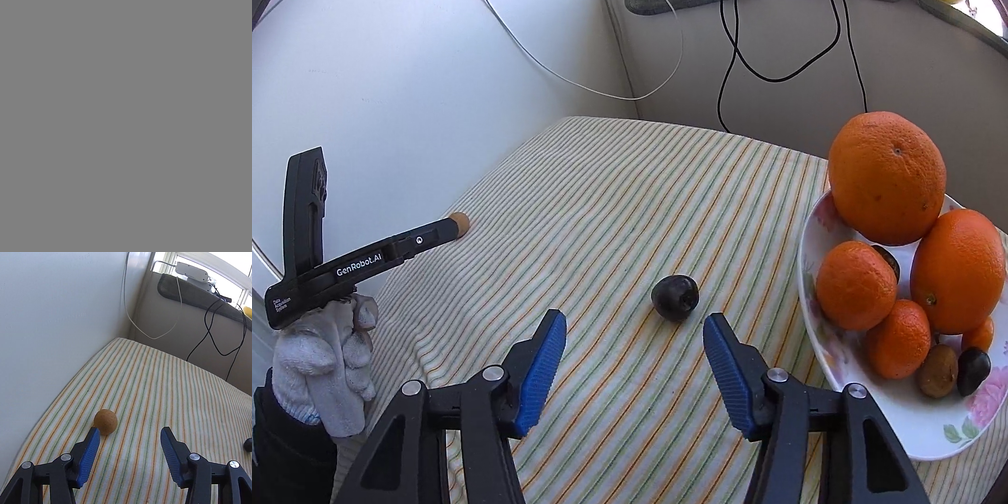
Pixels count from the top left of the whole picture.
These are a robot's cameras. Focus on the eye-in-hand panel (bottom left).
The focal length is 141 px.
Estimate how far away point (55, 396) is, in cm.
15.3
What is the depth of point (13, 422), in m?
0.088
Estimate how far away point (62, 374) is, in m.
0.154
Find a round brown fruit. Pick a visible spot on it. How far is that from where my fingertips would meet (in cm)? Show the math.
Where the fingertips would meet: at (130, 430), depth ≈ 13.1 cm
Round brown fruit: at (105, 422), depth ≈ 13.2 cm
Ahead = object depth - fingertip depth = 13.2 - 13.1 = 0.1 cm
Right of the fingertips ≈ -2.3 cm
Down from the fingertips ≈ -0.7 cm
Total distance = √(ahead² + right² + down²) = √(0.1² + (-2.3)² + (-0.7)²) = 2.4 cm
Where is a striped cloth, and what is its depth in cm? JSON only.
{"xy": [156, 388], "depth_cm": 20.8}
